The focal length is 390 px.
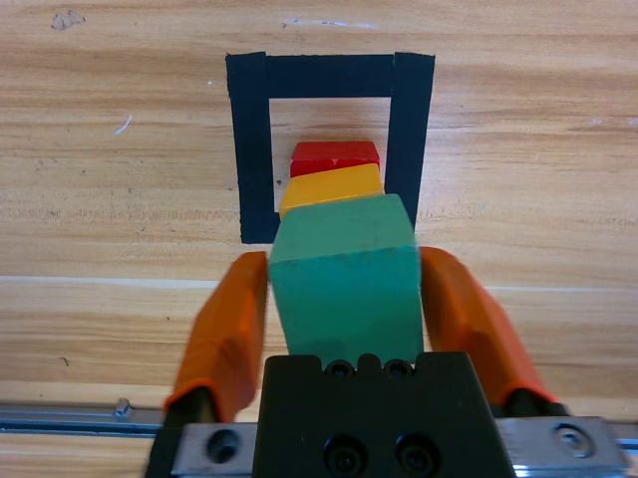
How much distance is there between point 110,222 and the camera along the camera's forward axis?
0.768 feet

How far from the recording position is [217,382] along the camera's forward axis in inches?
3.59

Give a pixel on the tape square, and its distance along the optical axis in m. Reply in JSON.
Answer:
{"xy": [253, 148], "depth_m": 0.212}

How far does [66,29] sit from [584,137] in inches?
10.55

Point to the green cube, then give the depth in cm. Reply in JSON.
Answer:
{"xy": [344, 289], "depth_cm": 11.0}

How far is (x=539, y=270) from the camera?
237mm

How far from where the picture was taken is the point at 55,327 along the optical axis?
0.883 ft

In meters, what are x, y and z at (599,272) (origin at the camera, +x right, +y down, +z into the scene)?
(0.171, 0.019, 0.236)

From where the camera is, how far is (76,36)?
19.1 cm

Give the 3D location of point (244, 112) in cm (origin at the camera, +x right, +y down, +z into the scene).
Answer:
(-3.8, -6.8, 20.4)

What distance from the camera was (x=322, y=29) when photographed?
186 mm

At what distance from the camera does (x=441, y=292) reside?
4.60 inches

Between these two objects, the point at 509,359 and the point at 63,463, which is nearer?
the point at 509,359

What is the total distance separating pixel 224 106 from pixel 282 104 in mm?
30

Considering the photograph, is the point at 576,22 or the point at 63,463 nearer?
the point at 576,22

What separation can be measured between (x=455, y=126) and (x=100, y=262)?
0.738ft

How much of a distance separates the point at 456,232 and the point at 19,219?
0.262m

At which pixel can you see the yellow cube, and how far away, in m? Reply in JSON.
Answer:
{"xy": [329, 188], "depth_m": 0.153}

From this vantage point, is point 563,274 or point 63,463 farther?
point 63,463

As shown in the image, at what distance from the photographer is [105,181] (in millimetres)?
223
